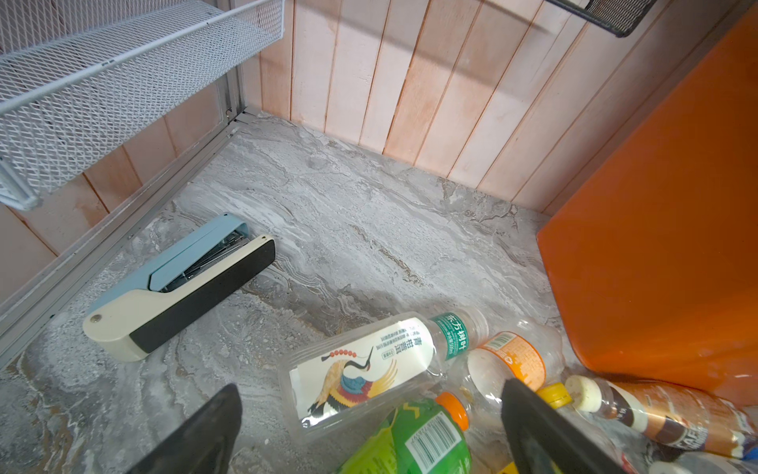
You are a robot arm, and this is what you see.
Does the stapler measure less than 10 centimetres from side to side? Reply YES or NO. YES
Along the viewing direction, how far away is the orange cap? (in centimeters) 22.2 centimetres
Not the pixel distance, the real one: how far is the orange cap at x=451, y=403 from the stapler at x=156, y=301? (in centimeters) 25.4 centimetres
